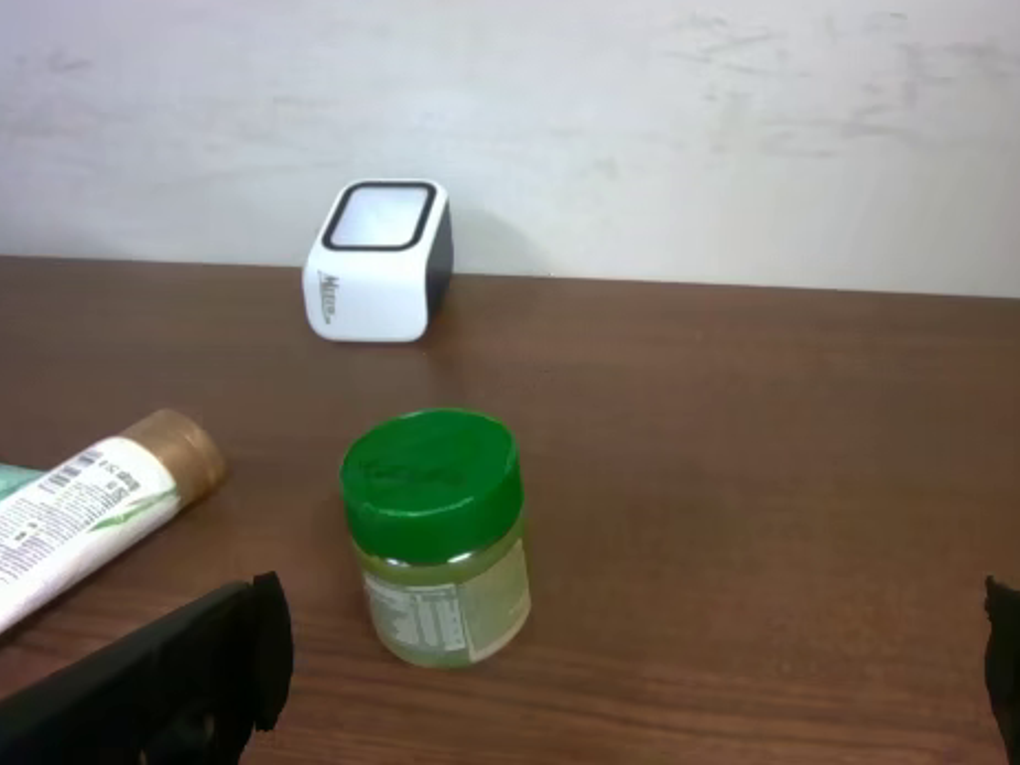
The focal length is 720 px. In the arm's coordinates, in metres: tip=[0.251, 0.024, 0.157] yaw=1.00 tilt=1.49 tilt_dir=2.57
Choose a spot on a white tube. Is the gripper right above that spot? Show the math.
White tube: at (31, 545)
Spot straight below the gripper: below the picture
Gap right in the picture ≈ -0.248 m
Gap up in the picture ≈ 0.152 m
Picture right, in the arm's axes = (cos(yaw), sin(yaw)) = (cos(1.00), sin(1.00)) = (0.540, 0.841)
Picture up, in the arm's axes = (-sin(yaw), cos(yaw)) = (-0.841, 0.540)
Move = gap right · picture right + gap up · picture up = -0.248 · (0.540, 0.841) + 0.152 · (-0.841, 0.540) = (-0.262, -0.126) m
Goal = tip + move = (0.251, 0.024) + (-0.262, -0.126) = (-0.011, -0.102) m
Length of the move = √((-0.262)² + (-0.126)²) = 0.291 m
Lined up (within 0.02 m)? 0.291 ≥ 0.02, so no
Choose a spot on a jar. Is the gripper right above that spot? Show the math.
Jar: at (432, 486)
Spot straight below the gripper: below the picture
Gap right in the picture ≈ -0.068 m
Gap up in the picture ≈ 0.134 m
Picture right, in the arm's axes = (cos(yaw), sin(yaw)) = (cos(1.00), sin(1.00)) = (0.540, 0.841)
Picture up, in the arm's axes = (-sin(yaw), cos(yaw)) = (-0.841, 0.540)
Move = gap right · picture right + gap up · picture up = -0.068 · (0.540, 0.841) + 0.134 · (-0.841, 0.540) = (-0.149, 0.015) m
Goal = tip + move = (0.251, 0.024) + (-0.149, 0.015) = (0.102, 0.039) m
Length of the move = √((-0.149)² + 0.015²) = 0.150 m
Lined up (within 0.02 m)? 0.150 ≥ 0.02, so no
